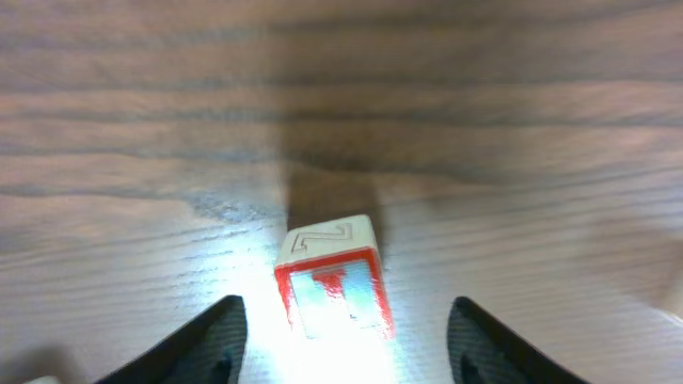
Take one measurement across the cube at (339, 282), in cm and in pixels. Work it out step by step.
Real span: about 2.9 cm
Edges: (281, 294), (381, 274)
Span in the image = sqrt((381 - 281)^2 + (294 - 274)^2) = 102 px
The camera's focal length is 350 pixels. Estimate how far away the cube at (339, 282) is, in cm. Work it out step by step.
Depth = focal length * real span / span in the image = 350 * 2.9 / 102 = 10.0 cm
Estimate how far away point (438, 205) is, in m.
0.125
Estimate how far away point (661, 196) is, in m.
0.124
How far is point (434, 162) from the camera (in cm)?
12.1
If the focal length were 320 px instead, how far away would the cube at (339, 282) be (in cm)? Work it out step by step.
Depth = focal length * real span / span in the image = 320 * 2.9 / 102 = 9.1 cm
